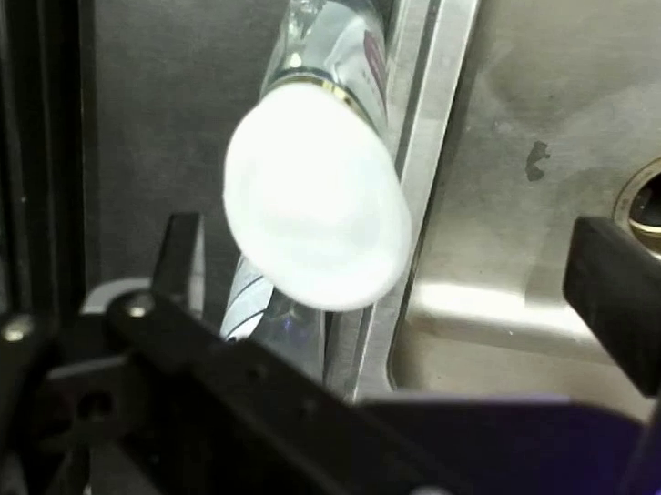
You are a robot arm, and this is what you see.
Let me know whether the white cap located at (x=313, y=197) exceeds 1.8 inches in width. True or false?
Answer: true
